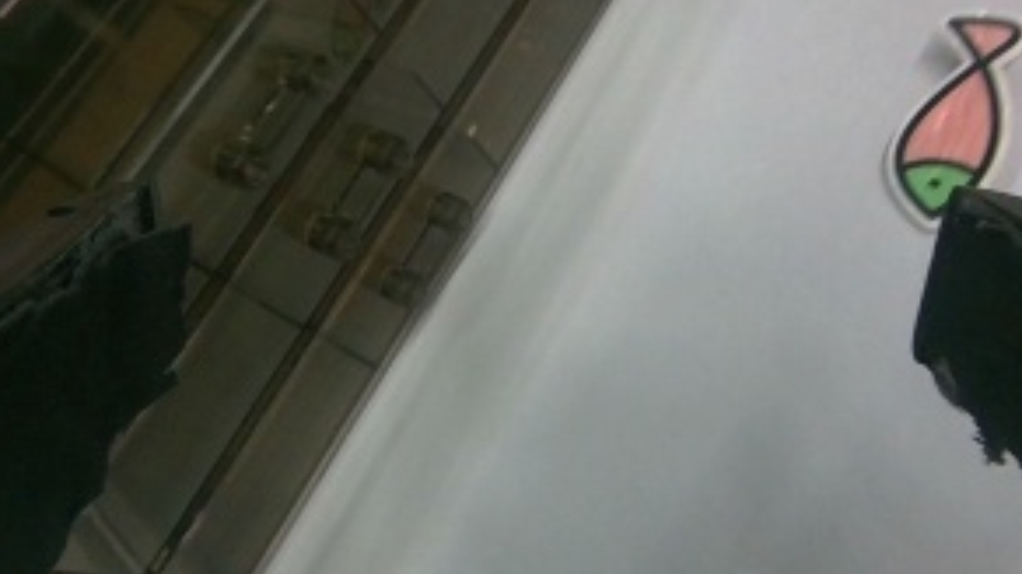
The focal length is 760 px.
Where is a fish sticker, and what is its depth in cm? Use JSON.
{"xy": [950, 141], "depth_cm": 18.3}
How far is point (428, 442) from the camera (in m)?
0.209
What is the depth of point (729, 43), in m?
0.231
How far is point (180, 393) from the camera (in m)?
0.178
